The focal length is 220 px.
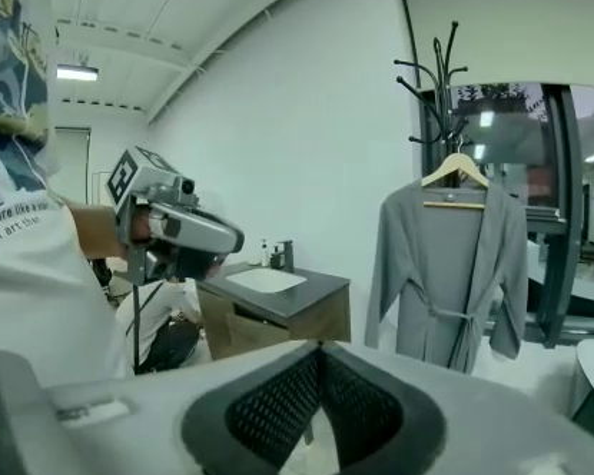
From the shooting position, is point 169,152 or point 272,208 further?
point 169,152

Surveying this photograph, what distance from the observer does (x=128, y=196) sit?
0.209 meters

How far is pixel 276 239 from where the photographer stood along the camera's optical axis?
131.9 centimetres

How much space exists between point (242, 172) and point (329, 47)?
0.978m

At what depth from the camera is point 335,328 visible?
939 mm

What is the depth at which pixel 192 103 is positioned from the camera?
6.668ft

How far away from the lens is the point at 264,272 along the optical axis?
115.6cm

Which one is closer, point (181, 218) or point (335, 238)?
point (181, 218)

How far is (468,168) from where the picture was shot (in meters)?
0.441

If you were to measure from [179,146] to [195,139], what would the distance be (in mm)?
440

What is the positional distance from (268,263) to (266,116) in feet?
3.088

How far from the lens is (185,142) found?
85.04 inches

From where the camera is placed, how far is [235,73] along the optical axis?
4.968 ft

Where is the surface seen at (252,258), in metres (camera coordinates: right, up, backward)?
(-0.270, -0.126, -1.308)

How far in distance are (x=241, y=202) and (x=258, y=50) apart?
3.848ft

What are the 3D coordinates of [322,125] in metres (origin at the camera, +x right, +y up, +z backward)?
(0.125, 0.582, -1.031)

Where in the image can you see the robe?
(450,275)

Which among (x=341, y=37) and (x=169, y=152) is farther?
(x=169, y=152)
